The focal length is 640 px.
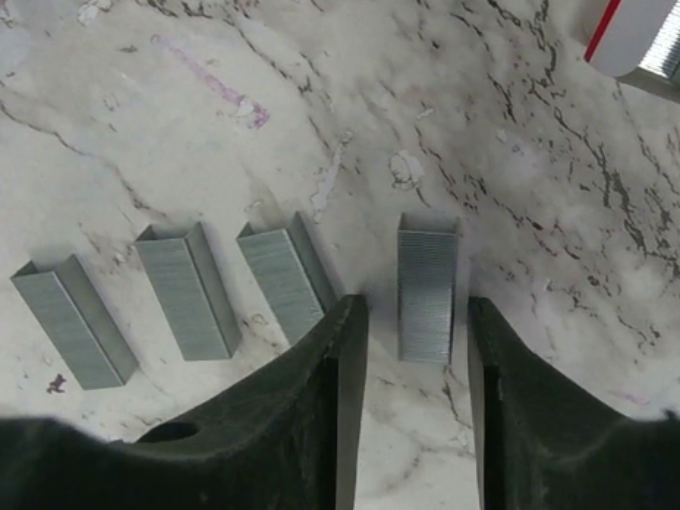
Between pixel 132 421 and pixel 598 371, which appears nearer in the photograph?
pixel 598 371

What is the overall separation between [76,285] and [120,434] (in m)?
0.057

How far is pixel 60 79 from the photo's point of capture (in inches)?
5.47

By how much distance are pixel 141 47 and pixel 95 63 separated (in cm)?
1.1

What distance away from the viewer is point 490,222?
0.135 meters

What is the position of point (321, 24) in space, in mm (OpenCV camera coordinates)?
(-3, -44, 120)

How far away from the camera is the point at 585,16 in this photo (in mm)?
108

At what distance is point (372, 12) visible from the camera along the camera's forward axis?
11.7cm

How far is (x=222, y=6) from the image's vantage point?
123 mm

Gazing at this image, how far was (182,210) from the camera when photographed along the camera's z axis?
0.494 ft

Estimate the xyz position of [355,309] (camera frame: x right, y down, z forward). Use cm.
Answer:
(0.4, 1.1, 13.1)

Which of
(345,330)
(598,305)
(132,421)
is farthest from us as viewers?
(132,421)

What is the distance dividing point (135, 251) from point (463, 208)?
79 mm

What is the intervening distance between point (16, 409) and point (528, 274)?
0.154 meters

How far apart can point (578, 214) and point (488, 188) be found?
0.020m

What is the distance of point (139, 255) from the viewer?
0.494 feet

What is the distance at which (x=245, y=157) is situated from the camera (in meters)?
0.139

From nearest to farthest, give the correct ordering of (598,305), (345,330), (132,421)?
(345,330) < (598,305) < (132,421)

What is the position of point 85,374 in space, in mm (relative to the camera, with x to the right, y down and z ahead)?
(-64, 30, 176)

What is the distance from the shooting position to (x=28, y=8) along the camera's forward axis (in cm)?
13.2

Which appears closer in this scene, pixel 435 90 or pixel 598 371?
pixel 435 90

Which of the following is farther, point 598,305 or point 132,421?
point 132,421
